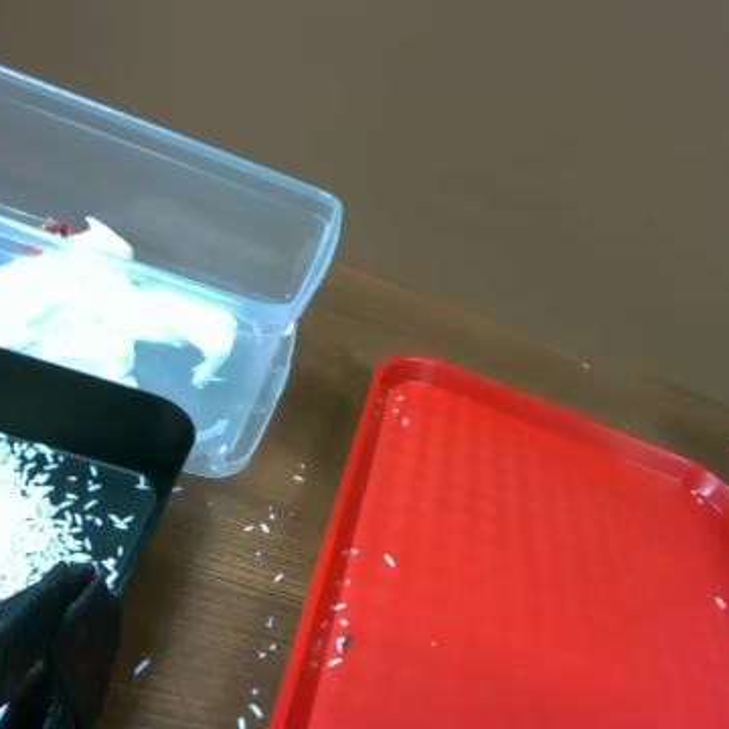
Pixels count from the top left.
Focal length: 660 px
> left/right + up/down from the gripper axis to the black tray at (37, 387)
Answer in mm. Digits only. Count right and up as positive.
[-174, -63]
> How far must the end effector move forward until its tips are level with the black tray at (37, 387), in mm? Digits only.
184
